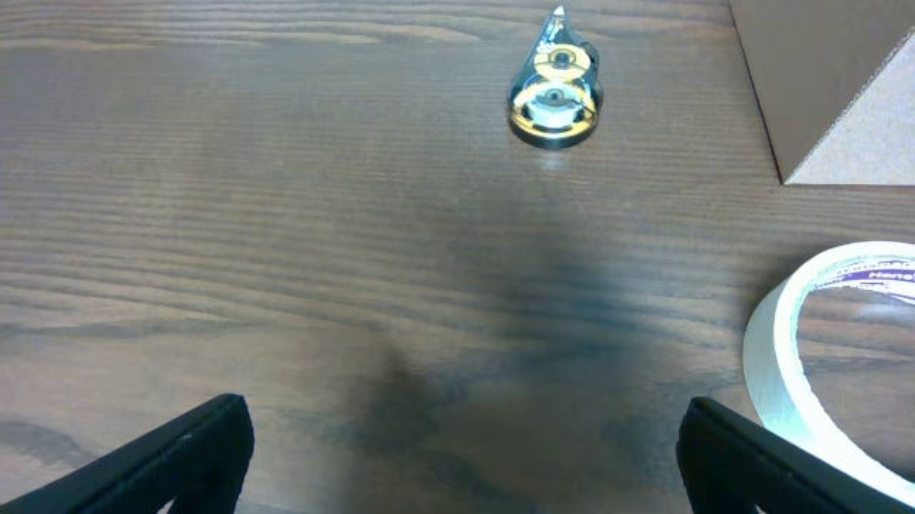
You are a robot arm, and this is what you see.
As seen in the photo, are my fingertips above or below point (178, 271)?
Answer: In the photo, the fingertips are below point (178, 271).
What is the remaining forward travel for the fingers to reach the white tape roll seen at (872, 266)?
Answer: About 7.9 cm.
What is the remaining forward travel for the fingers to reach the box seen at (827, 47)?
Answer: About 11.9 cm.
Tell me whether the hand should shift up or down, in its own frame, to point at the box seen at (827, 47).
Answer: It's up in the gripper's frame.
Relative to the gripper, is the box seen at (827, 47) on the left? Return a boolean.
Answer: false
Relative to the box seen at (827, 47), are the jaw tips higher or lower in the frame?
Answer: In the frame, the jaw tips appear lower than the box seen at (827, 47).
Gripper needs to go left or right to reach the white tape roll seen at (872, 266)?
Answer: Right, that's it.
